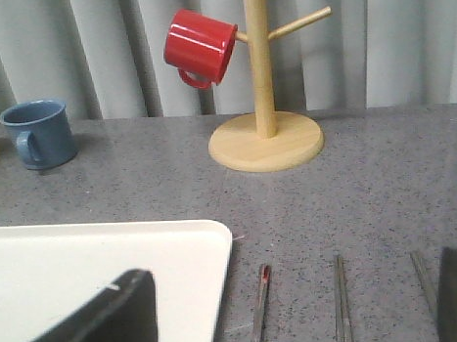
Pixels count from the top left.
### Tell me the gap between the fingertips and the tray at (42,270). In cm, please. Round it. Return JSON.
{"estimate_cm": 40}

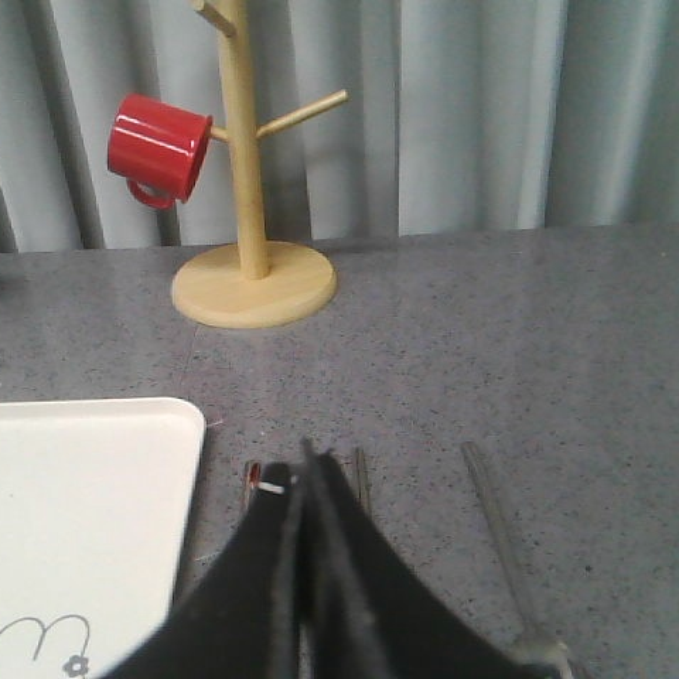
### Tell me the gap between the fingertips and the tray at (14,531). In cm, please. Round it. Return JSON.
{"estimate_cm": 33}

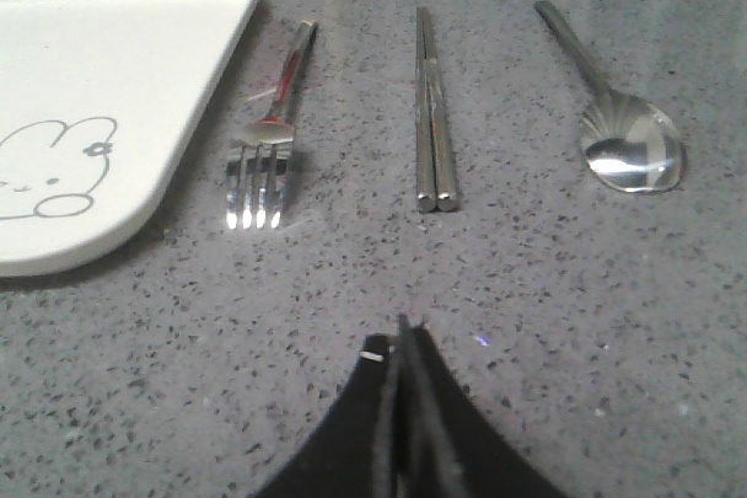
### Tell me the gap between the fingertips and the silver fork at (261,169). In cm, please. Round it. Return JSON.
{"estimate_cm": 13}

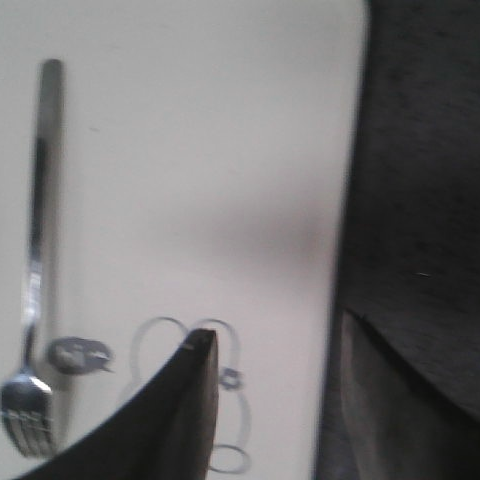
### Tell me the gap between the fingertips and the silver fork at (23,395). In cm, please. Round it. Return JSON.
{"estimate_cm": 15}

